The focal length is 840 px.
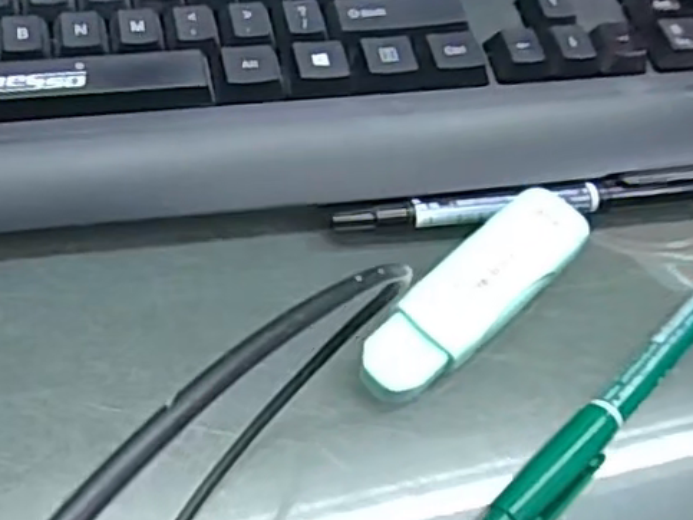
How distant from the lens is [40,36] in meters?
0.258

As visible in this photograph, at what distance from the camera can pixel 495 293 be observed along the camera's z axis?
25.9 cm

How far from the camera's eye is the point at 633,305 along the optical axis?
0.950 feet

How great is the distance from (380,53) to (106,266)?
0.117m

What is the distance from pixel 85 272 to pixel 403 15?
0.143m

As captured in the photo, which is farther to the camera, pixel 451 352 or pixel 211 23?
pixel 211 23

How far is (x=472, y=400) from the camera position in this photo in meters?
0.261

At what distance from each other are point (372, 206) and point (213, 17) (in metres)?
0.084

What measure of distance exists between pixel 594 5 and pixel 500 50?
4.8cm

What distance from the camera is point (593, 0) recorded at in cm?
32.8

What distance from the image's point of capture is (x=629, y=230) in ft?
1.027

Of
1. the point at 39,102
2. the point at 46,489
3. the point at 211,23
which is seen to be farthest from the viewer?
the point at 211,23

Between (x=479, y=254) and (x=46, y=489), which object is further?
(x=479, y=254)

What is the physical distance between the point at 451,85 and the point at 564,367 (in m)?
0.099

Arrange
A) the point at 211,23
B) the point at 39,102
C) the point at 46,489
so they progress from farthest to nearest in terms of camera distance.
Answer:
the point at 211,23, the point at 39,102, the point at 46,489

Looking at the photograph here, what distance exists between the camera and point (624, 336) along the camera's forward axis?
0.921 feet

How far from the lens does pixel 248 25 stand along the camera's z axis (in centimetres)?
28.1

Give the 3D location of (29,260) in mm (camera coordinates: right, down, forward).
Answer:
(-101, 1, 255)

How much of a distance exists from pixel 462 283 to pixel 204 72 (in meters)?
0.105

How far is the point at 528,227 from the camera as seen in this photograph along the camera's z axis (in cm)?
27.3

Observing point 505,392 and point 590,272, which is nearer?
point 505,392

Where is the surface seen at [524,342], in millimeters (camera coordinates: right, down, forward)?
(53, 25, 275)

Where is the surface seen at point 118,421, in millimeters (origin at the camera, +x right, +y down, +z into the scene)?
(-63, 45, 227)
